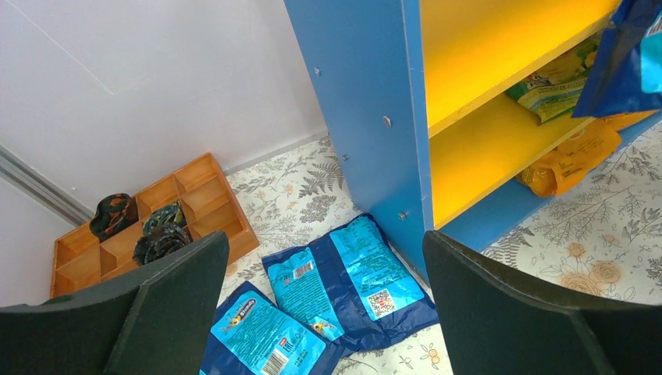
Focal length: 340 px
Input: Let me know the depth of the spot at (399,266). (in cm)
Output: Around 45.3 cm.
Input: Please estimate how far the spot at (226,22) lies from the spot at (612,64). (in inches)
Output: Somewhere around 20.7 in.
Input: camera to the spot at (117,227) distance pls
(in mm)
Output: Looks like 619 mm.
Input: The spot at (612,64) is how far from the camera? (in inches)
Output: Looks like 9.2 in.
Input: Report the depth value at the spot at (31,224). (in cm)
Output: I'd estimate 61.1 cm.
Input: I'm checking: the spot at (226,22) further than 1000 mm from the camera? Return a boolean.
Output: false
